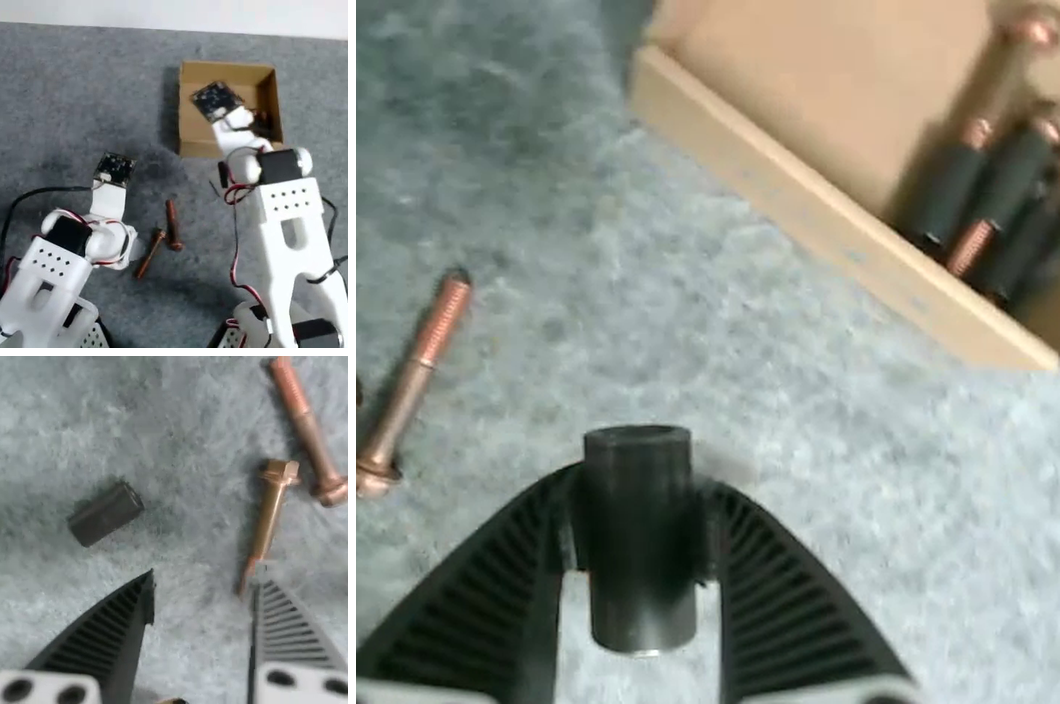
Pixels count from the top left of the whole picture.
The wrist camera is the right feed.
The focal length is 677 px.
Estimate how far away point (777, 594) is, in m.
0.095
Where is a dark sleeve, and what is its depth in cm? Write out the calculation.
Position in the image: (636, 565)
Endpoints: (576, 540), (698, 540)
Apparent size = 698 − 576 = 122 px
Physical size ≈ 2.0 cm
Distance = focal length × physical size ÷ apparent size = 677 × 2.0 ÷ 122 = 11.1 cm
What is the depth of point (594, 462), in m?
0.111
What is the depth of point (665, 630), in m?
0.110
